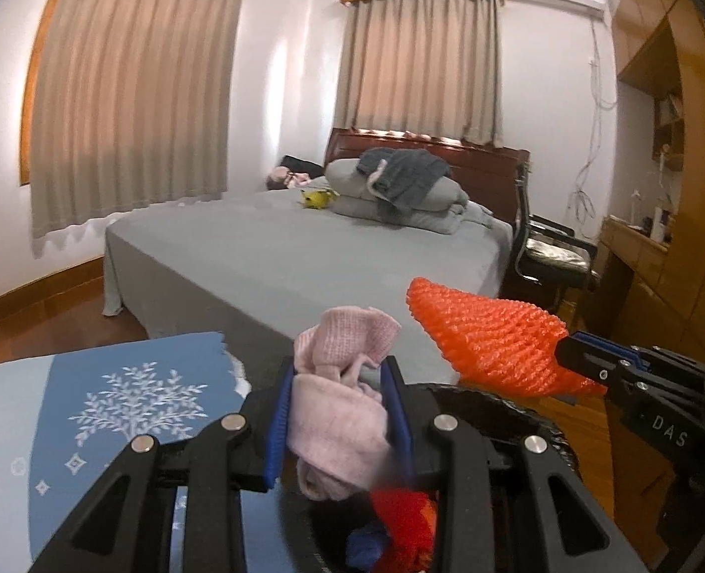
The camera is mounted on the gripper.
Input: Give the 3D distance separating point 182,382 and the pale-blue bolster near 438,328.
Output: No pale-blue bolster in this image.
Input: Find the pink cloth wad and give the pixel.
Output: 343,389
